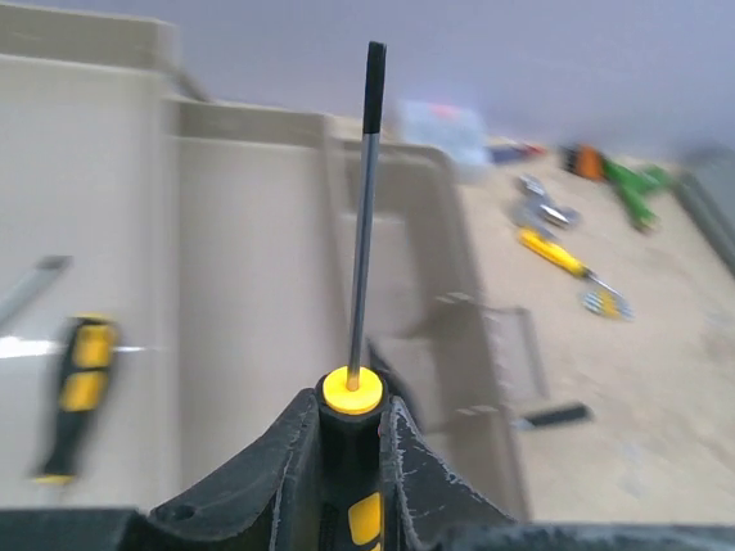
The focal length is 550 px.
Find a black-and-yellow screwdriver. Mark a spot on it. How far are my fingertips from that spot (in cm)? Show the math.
Where the fingertips would meet: pixel (353, 404), depth ≈ 14.8 cm
Black-and-yellow screwdriver: pixel (85, 365), depth ≈ 27.5 cm
Forward = object depth − fingertip depth = 27.5 − 14.8 = 12.7 cm
Right of the fingertips ≈ -14.2 cm
Down from the fingertips ≈ 0.2 cm
Distance = √(forward² + right² + down²) = √(12.7² + (-14.2)² + 0.2²) = 19.1 cm
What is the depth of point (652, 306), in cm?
70.4
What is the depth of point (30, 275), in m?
0.30
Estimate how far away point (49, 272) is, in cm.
30.6
